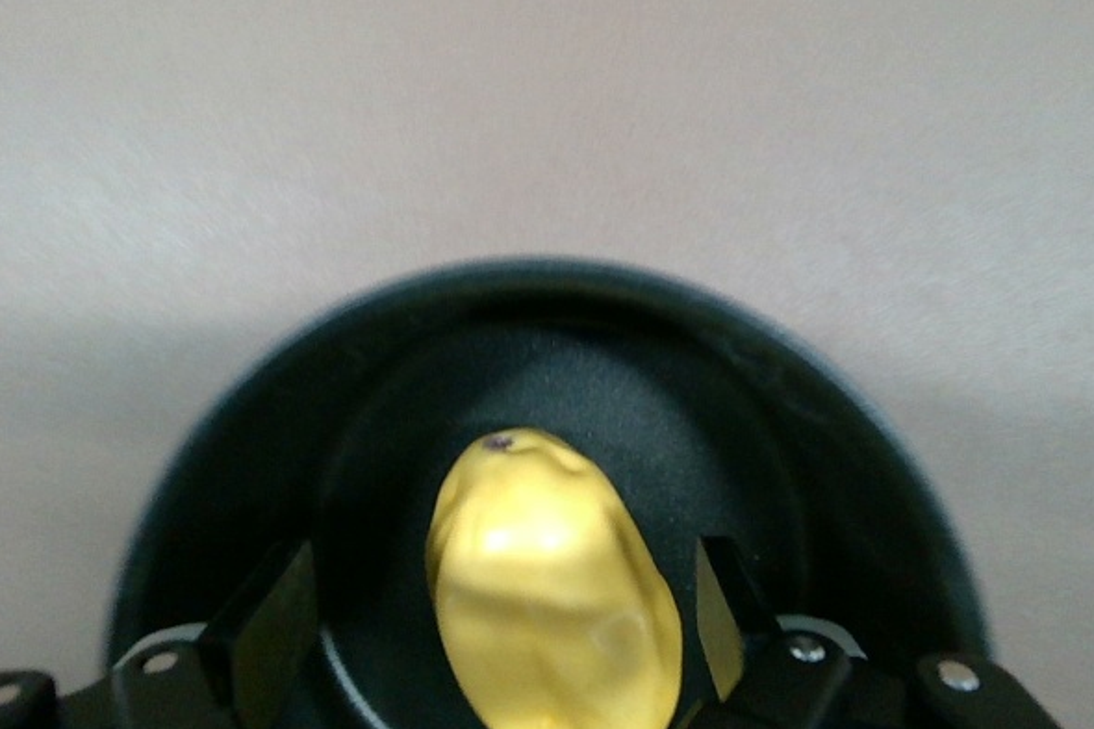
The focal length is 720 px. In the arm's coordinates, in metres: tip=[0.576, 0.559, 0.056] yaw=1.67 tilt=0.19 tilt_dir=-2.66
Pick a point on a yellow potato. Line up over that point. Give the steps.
Yellow potato: pixel (549, 590)
Going straight down, the gripper lands at: (509, 549)
Gap right in the image: about 0.009 m
Gap up in the image: about -0.010 m
Image right, in the arm's axes = (cos(yaw), sin(yaw)) = (cos(1.67), sin(1.67)) = (-0.099, 0.995)
Image up, in the arm's axes = (-sin(yaw), cos(yaw)) = (-0.995, -0.099)
Move = gap right * image right + gap up * image up = 0.009 * (-0.099, 0.995) + (-0.010) * (-0.995, -0.099) = (0.009, 0.010) m
Target = tip + move = (0.576, 0.559) + (0.009, 0.010) = (0.585, 0.569) m
Length of the move = sqrt(0.009^2 + 0.010^2) = 0.013 m
Lined up before the move (within 0.02 m)? 0.013 < 0.02, so yes
